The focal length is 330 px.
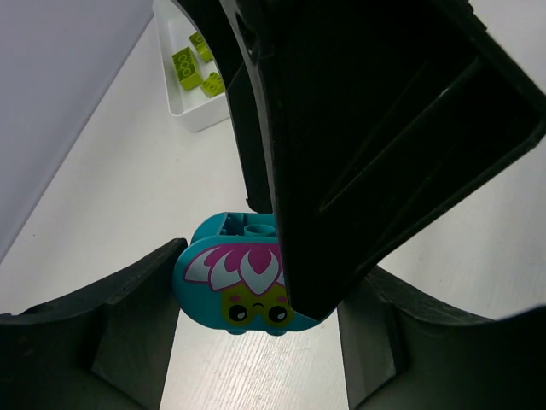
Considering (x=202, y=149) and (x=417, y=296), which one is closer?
(x=417, y=296)

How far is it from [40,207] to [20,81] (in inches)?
7.42

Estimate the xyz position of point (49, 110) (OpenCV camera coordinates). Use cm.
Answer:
(-35.1, -15.9, 52.6)

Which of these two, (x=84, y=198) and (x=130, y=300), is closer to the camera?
(x=130, y=300)

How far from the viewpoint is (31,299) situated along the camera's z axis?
0.463 metres

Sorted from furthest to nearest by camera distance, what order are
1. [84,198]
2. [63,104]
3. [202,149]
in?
[63,104] > [84,198] > [202,149]

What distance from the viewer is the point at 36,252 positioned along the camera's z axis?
492mm

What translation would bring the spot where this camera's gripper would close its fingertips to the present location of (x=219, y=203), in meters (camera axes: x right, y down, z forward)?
(-0.057, -0.026, 0.273)

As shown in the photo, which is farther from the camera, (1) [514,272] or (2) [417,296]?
(1) [514,272]

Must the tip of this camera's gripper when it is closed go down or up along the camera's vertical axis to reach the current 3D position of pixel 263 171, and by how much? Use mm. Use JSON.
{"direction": "up", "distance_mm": 36}

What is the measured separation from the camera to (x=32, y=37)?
1.565ft

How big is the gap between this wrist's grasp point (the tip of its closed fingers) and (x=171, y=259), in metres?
0.040

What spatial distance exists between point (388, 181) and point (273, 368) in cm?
30.4

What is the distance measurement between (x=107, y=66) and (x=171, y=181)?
29.3 centimetres

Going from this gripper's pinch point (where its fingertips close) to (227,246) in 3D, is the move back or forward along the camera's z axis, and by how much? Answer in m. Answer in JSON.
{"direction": "back", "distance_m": 0.033}

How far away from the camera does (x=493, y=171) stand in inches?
2.98

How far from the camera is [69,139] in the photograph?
560mm

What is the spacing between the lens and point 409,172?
81 mm

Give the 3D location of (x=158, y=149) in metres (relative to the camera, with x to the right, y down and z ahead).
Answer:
(-0.163, -0.090, 0.488)

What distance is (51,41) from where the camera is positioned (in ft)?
1.638

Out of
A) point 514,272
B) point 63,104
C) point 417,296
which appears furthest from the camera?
point 63,104

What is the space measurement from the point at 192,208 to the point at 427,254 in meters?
0.280

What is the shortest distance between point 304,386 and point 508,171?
0.294 metres

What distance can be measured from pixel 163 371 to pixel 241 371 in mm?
251

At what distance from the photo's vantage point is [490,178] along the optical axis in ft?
0.252

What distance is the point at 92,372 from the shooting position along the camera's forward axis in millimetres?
71

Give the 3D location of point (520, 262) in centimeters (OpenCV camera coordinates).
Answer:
(23.0, 4.8, 30.1)
